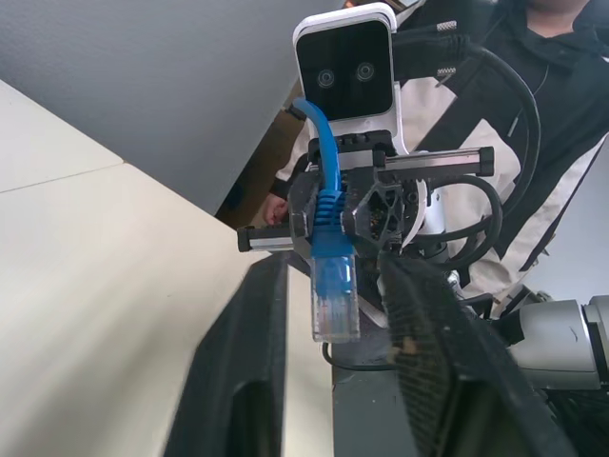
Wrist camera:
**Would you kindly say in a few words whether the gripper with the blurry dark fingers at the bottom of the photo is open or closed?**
It is open

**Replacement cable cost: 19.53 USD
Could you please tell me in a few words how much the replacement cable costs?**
19.53 USD

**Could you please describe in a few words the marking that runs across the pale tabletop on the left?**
A thin, straight line

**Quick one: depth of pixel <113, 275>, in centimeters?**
36.1 cm

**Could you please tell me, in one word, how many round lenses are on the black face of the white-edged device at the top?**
Two

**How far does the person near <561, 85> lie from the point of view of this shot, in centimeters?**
72.6 cm

